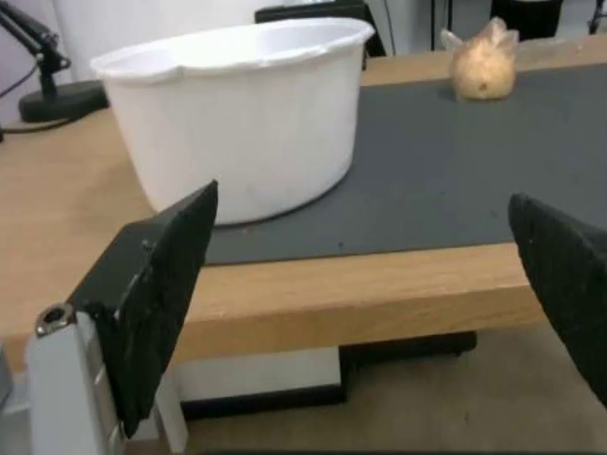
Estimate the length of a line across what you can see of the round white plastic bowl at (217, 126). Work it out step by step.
Real span ≈ 17.9 cm
Opposite edges: (124, 138), (356, 109)
Apparent span = sqrt((356 - 124)^2 + (138 - 109)^2) = 234 px
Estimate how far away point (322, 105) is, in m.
0.279
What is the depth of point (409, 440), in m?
1.030
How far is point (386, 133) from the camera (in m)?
0.427
